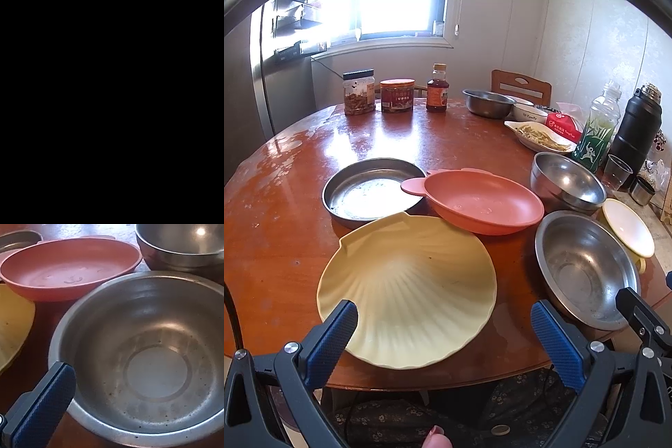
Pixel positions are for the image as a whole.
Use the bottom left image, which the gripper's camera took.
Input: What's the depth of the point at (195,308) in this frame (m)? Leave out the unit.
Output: 0.205
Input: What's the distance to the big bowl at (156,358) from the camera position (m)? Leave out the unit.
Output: 0.212
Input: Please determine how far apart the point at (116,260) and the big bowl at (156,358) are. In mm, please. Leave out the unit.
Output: 125
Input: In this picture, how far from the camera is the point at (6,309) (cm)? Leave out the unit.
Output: 27.6
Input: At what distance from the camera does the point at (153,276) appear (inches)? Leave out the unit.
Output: 8.4
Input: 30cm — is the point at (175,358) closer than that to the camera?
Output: Yes.
